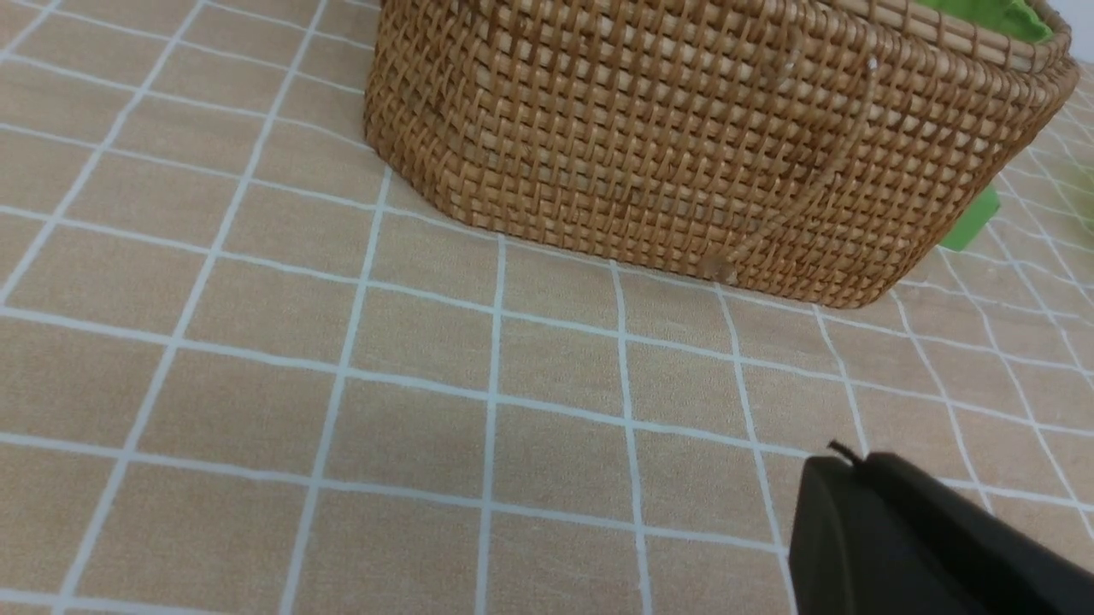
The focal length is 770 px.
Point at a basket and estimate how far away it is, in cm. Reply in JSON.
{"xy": [684, 145], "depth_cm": 26.9}
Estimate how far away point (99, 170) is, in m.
0.261
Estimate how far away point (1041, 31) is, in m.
0.304
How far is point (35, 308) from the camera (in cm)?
21.8
